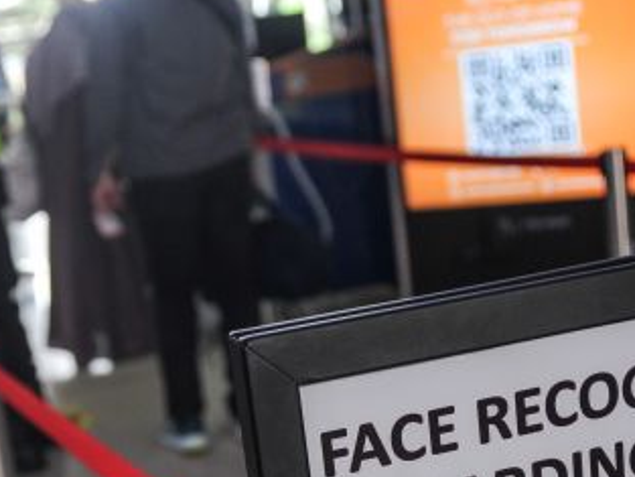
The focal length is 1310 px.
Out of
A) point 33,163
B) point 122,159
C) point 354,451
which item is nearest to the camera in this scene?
point 354,451

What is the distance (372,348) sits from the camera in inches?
40.7

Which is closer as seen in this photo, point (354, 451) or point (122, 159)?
point (354, 451)

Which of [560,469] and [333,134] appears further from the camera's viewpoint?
[333,134]

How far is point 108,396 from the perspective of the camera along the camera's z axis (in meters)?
5.21

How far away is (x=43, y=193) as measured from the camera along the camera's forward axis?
514cm

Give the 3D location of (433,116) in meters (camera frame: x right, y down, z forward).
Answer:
(0.46, -0.49, 5.41)

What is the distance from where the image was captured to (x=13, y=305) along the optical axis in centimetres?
427

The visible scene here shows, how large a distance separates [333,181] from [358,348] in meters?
4.89

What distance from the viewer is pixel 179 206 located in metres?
4.18

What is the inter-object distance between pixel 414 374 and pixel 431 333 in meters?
0.04

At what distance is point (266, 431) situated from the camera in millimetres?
1003

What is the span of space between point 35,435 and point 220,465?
0.67m

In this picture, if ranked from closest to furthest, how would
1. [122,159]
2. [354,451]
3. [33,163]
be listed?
[354,451]
[122,159]
[33,163]

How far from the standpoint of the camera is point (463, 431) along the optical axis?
1.08 metres

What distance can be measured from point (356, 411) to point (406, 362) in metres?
0.06

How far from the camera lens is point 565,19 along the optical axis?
521 cm

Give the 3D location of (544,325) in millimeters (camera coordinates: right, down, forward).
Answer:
(184, 72, 1094)

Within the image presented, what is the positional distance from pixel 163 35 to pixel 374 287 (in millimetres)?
2211

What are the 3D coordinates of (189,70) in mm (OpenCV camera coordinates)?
(-404, -531, 4133)

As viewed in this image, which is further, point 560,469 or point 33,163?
point 33,163

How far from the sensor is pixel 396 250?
5702mm

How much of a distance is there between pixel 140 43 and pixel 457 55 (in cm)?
164
